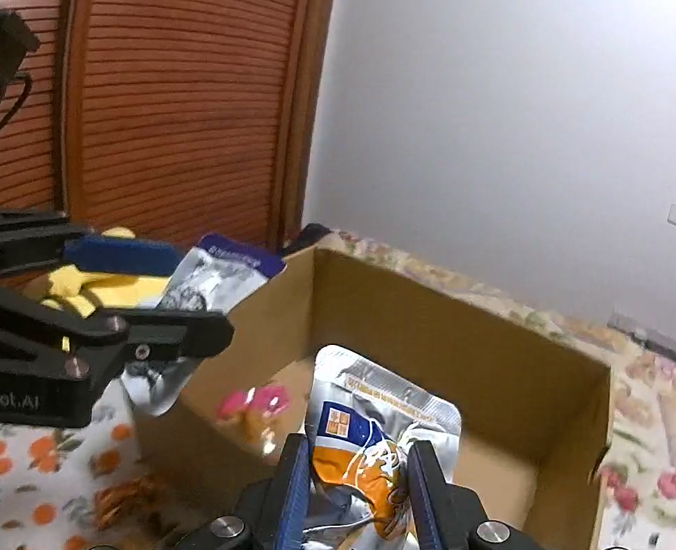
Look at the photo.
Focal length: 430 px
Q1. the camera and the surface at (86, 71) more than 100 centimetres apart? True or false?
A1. false

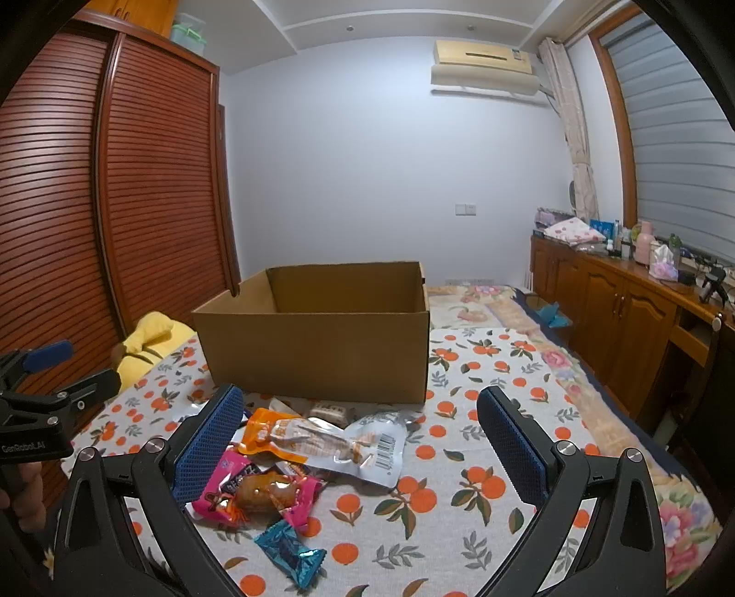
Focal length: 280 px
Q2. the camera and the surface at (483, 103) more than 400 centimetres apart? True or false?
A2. false

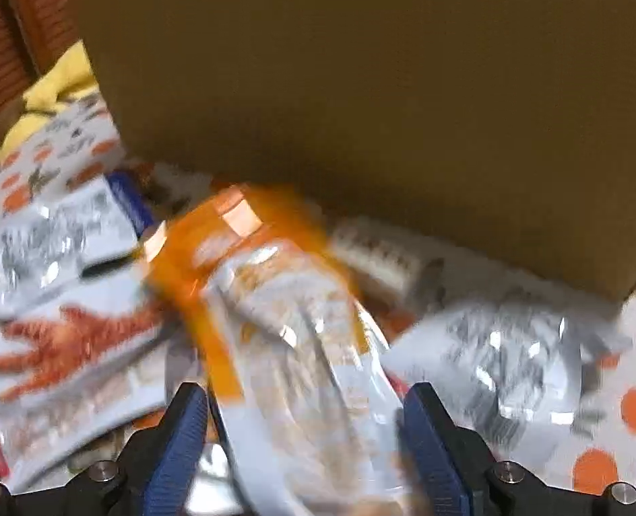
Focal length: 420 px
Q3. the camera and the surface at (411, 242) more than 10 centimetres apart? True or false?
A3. true

